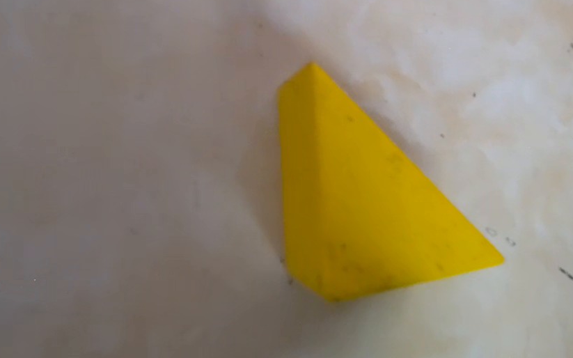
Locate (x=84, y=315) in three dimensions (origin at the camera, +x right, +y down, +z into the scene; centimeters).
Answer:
(-3.8, 2.4, 10.3)

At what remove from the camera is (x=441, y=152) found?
124 mm

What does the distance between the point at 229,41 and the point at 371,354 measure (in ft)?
0.26

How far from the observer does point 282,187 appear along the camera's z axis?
4.34 inches

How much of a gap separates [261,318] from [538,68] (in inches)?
4.13

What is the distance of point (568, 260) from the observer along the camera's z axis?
134 millimetres

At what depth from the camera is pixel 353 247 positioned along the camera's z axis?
0.09m

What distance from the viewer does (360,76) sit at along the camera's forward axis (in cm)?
11.8

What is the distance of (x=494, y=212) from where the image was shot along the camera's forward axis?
12.7 centimetres

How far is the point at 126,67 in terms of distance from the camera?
0.10m

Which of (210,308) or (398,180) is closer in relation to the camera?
(398,180)

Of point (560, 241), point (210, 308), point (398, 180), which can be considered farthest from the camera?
point (560, 241)

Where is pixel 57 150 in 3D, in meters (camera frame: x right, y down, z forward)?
(-0.043, -0.006, 0.102)

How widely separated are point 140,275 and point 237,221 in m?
0.02

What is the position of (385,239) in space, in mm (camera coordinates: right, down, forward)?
(19, 10, 87)

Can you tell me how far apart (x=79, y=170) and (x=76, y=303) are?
0.02m

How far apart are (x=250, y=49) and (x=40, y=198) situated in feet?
0.16

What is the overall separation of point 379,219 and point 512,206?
0.211 feet

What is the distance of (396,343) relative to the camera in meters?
0.12

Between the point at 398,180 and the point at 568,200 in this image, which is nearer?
the point at 398,180

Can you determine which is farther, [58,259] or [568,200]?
[568,200]

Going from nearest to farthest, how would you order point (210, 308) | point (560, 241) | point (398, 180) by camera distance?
point (398, 180)
point (210, 308)
point (560, 241)

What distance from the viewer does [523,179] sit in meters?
0.13
